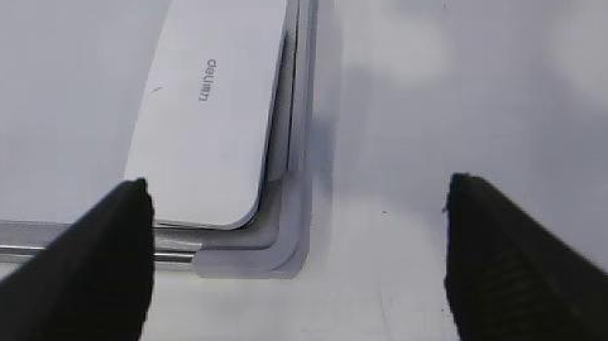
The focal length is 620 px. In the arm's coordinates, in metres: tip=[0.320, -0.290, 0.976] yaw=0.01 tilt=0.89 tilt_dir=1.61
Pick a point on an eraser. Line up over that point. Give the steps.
Eraser: at (210, 104)
Spot straight below the gripper: (304, 317)
Offset right in the image ≈ -0.042 m
Offset up in the image ≈ 0.089 m
Image right, in the arm's axes = (cos(yaw), sin(yaw)) = (cos(0.01), sin(0.01)) = (1.000, 0.010)
Image up, in the arm's axes = (-sin(yaw), cos(yaw)) = (-0.010, 1.000)
Move = offset right × image right + offset up × image up = -0.042 × (1.000, 0.010) + 0.089 × (-0.010, 1.000) = (-0.043, 0.089) m
Goal = tip + move = (0.320, -0.290) + (-0.043, 0.089) = (0.277, -0.201) m
Distance to move = √((-0.043)² + 0.089²) = 0.099 m
Lined up before moving (within 0.02 m)? 0.099 ≥ 0.02, so no
